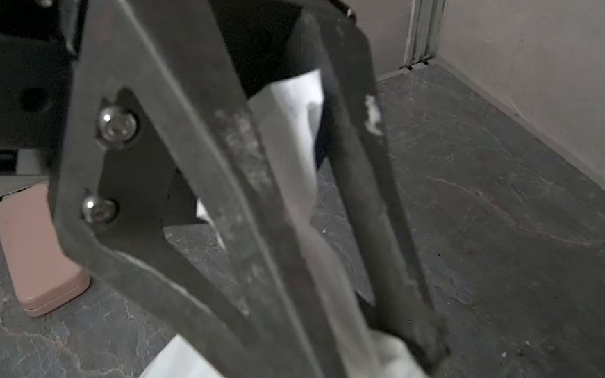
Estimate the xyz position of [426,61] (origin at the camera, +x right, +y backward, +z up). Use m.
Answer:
(0.191, -0.771, 0.190)

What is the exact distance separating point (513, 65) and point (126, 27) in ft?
2.136

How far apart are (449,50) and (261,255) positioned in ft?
2.412

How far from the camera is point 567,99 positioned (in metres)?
0.585

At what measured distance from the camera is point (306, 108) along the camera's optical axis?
0.347ft

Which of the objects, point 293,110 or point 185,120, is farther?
point 293,110

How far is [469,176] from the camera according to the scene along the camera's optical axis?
0.560m

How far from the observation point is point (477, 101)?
65.7 centimetres

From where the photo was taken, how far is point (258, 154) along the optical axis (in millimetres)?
83

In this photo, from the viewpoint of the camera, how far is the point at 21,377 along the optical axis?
398mm

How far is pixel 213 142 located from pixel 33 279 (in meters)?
0.454

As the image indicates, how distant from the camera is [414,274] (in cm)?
10.1

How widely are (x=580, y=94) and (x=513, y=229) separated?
18.4cm

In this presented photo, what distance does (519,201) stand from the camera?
52.8 centimetres

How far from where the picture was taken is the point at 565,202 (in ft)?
1.726

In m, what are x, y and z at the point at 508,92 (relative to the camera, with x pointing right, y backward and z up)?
(0.272, -0.662, 0.121)

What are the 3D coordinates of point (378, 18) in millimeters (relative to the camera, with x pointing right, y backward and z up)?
(110, -727, 242)

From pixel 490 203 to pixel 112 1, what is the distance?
1.668 ft

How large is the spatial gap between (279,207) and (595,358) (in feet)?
1.394
